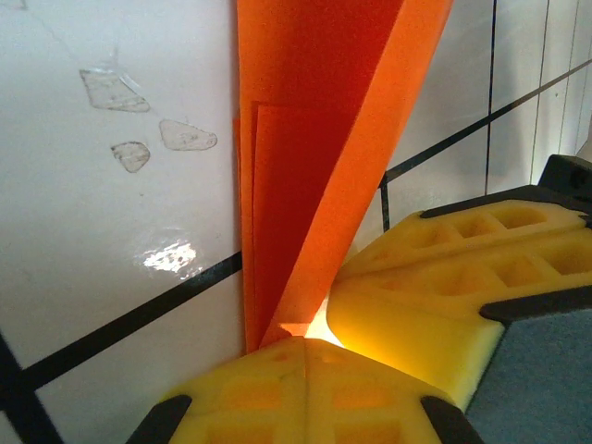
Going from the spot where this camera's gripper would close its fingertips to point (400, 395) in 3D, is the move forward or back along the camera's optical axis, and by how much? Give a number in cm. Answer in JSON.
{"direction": "back", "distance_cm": 2.9}

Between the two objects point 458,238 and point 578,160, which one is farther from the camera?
point 578,160

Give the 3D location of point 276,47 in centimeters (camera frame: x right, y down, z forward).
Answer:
(-0.3, -3.3, 6.7)

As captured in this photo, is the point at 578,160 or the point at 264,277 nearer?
the point at 264,277

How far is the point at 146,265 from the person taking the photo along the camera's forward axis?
63 mm

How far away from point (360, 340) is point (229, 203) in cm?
4.7

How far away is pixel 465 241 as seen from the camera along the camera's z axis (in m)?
0.092

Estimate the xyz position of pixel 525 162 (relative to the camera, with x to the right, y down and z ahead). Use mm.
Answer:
(157, -42, 246)

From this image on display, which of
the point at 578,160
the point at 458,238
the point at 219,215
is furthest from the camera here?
the point at 578,160

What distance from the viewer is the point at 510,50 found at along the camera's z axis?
185mm

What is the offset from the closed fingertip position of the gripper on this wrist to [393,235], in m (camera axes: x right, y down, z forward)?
(0.027, -0.031, 0.011)

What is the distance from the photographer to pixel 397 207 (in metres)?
0.124

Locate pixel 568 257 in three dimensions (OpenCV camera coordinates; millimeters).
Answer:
(63, 8, 83)

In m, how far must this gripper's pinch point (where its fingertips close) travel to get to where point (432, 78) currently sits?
0.103

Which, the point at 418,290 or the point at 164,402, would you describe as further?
the point at 418,290

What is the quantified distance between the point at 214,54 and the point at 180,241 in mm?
34

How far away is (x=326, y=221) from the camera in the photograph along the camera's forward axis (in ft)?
0.246

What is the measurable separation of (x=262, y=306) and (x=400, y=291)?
0.031 m

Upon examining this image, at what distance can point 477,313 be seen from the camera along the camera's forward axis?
0.072 metres

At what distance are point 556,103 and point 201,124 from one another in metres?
0.325

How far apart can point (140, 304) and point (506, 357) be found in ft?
0.227

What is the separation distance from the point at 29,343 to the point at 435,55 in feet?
0.451

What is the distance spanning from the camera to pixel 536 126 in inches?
9.98

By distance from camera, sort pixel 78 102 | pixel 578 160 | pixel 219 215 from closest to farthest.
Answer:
pixel 78 102, pixel 219 215, pixel 578 160

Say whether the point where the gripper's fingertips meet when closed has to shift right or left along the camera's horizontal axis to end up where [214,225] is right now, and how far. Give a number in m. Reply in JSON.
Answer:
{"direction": "left", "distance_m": 0.017}

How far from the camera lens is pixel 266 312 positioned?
81 mm

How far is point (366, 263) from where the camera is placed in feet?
0.314
